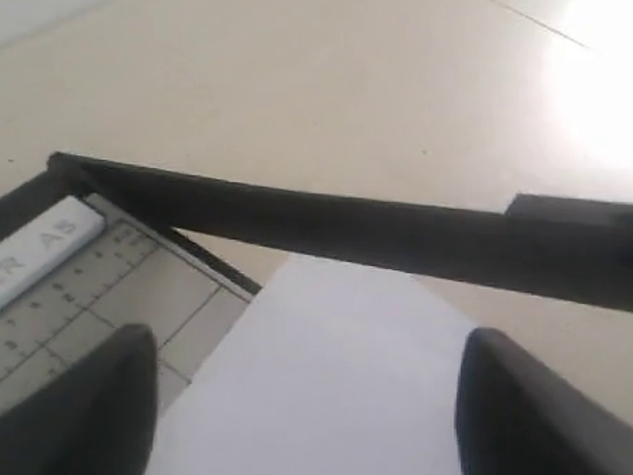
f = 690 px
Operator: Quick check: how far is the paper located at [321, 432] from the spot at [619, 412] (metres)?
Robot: Approximately 0.150 m.
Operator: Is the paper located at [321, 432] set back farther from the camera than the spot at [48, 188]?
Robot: No.
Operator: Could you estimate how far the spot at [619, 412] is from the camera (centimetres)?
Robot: Approximately 30.5 cm.
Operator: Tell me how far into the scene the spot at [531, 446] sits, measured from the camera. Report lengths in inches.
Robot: Approximately 3.8 in.
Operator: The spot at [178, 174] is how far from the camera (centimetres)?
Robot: Approximately 25.6 cm.
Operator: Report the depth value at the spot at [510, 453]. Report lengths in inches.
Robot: Approximately 4.1 in.
